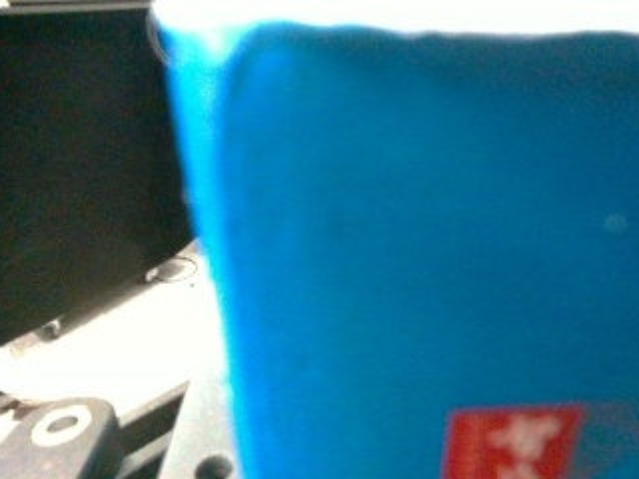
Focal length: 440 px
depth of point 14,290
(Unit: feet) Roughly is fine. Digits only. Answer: 5
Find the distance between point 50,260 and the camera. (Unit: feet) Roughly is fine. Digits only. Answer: 5
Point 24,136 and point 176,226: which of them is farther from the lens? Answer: point 176,226
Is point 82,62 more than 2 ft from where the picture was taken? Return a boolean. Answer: True
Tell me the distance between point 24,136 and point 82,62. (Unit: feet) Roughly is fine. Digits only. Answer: 1
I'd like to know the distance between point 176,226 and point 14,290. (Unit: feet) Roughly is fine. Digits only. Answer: 2
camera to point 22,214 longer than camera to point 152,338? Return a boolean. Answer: False
